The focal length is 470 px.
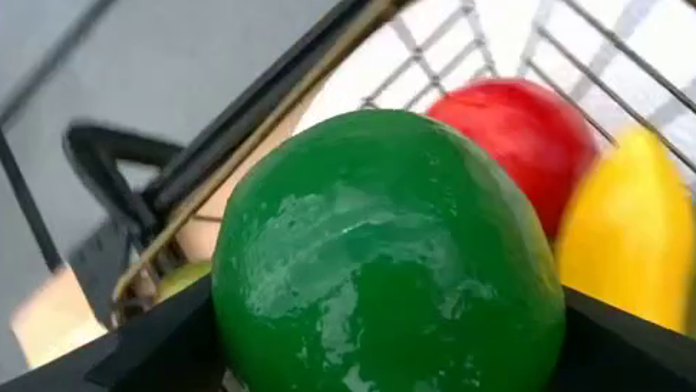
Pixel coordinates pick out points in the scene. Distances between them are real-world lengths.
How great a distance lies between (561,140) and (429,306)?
0.462ft

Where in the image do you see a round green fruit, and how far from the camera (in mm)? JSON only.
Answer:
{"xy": [389, 283], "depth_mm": 68}

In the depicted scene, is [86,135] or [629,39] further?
[86,135]

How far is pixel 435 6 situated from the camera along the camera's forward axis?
0.27m

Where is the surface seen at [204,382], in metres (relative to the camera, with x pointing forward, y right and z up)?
(0.085, -0.027, -0.035)

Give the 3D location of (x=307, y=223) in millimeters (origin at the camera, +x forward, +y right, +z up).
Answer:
(73, -6, -4)

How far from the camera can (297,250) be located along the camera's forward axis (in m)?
0.07

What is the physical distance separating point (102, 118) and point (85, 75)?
172 millimetres

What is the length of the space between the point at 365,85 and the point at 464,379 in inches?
9.01

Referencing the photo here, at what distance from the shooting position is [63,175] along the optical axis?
150.4 centimetres

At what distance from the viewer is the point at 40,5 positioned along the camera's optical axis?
1.59 metres

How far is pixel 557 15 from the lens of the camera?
0.25 metres

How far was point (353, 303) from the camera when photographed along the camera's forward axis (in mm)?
68

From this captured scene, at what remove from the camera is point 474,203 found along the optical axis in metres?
0.07

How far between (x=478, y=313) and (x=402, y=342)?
0.01 metres

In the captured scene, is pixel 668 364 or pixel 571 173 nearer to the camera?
pixel 668 364

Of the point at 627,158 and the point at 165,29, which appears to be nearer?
the point at 627,158

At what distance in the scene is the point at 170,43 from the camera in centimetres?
139.3
